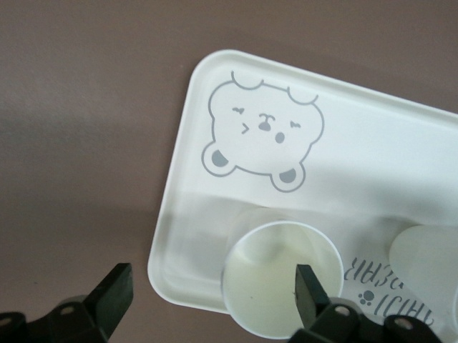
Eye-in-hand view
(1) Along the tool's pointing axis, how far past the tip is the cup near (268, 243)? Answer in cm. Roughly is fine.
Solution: ~8 cm.
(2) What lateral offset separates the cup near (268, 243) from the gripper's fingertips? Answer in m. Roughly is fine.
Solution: Right 0.04 m.
